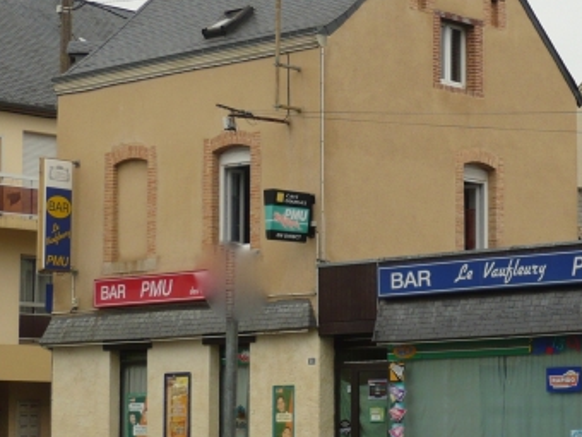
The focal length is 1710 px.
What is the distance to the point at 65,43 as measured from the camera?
132ft

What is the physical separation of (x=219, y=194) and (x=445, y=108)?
4023mm

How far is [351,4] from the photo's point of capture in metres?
26.6

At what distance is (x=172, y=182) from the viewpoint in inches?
1112

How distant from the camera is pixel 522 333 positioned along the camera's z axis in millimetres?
22982

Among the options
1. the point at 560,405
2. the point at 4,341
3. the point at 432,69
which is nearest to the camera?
the point at 560,405

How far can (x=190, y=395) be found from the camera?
2745 cm

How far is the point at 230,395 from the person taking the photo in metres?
12.4

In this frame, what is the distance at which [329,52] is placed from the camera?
1034 inches

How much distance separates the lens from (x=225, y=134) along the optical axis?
2725 centimetres

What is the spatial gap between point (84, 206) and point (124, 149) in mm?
1354

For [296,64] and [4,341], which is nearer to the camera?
[296,64]

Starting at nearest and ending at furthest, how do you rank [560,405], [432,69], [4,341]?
1. [560,405]
2. [432,69]
3. [4,341]

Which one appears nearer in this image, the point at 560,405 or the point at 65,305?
the point at 560,405

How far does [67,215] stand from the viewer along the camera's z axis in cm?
2965

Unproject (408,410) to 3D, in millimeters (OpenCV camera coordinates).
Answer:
(1690, 2768, 24704)

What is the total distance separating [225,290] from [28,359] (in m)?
30.2

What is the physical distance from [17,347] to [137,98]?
14.5m

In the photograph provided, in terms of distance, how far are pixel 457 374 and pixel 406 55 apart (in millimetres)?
5980

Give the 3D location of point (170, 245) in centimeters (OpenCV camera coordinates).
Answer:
(-196, 45, 2821)

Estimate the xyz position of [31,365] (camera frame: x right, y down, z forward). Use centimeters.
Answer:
(-625, 356, 4212)

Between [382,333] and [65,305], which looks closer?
[382,333]

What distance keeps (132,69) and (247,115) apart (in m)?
3.63
